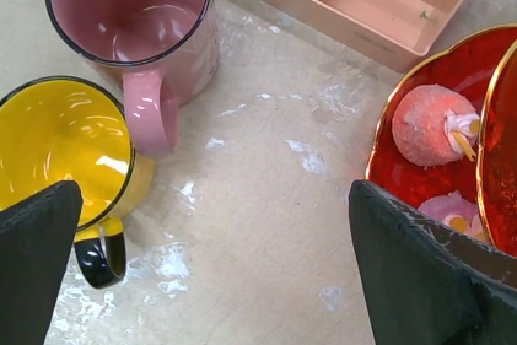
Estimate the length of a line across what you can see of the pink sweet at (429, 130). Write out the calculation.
Real size: about 5.2 cm
Opposite edges: (419, 164), (442, 88)
Apparent size = sqrt((442 - 419)^2 + (164 - 88)^2) = 79 px
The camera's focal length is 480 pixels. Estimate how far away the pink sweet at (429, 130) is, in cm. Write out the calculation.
Distance = focal length * real size / apparent size = 480 * 5.2 / 79 = 31.6 cm
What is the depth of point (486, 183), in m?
0.205
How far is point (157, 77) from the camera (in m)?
0.247
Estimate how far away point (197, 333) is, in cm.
32.2
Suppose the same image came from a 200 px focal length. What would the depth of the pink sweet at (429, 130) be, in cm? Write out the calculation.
Distance = focal length * real size / apparent size = 200 * 5.2 / 79 = 13.2 cm
